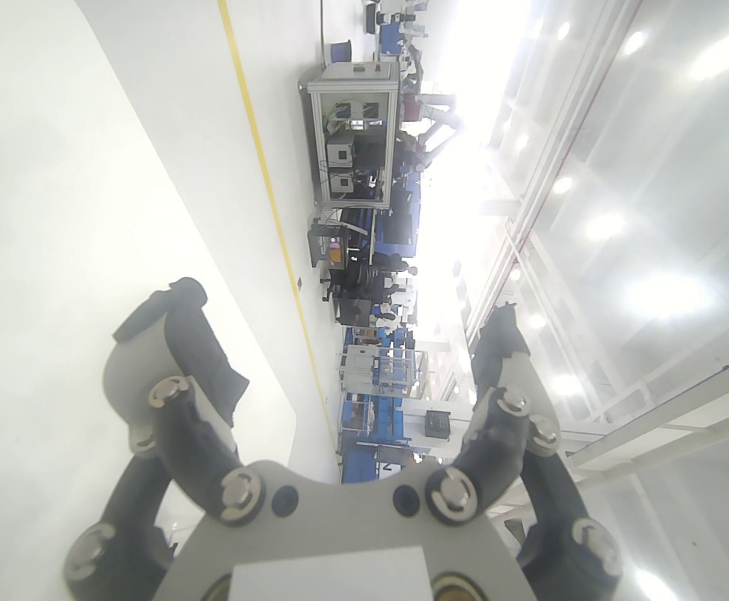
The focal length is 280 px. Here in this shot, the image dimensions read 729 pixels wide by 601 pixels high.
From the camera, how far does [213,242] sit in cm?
153.6

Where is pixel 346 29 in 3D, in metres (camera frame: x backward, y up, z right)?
(-4.150, 4.000, -0.278)

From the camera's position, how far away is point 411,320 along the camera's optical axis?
6.218 meters

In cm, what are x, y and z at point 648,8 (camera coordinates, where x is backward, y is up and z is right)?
(-446.7, 443.1, 429.2)

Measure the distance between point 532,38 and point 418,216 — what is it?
4.609 m

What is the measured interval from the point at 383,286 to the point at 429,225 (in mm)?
2440

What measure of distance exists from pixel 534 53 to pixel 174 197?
7.683m

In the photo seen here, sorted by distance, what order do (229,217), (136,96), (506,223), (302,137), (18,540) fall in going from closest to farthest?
(18,540), (136,96), (229,217), (302,137), (506,223)

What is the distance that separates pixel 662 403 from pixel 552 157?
15.388 feet

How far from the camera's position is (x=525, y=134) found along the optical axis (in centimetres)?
627.8

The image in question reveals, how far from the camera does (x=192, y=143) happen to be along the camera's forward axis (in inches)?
52.10

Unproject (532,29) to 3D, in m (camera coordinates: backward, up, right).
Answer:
(-5.199, 4.858, 2.993)

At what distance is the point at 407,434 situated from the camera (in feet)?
18.204

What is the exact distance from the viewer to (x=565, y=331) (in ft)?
18.188

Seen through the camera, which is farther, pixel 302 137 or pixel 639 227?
pixel 639 227

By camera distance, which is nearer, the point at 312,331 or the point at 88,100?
the point at 88,100

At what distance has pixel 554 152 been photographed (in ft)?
19.115

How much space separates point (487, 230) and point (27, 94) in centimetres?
775.6

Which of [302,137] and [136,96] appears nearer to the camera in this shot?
[136,96]

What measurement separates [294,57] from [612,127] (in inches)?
214.28

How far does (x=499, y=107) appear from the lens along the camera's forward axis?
19.791ft

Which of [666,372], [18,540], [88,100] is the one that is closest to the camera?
[18,540]

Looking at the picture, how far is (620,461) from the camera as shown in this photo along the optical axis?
4752 millimetres
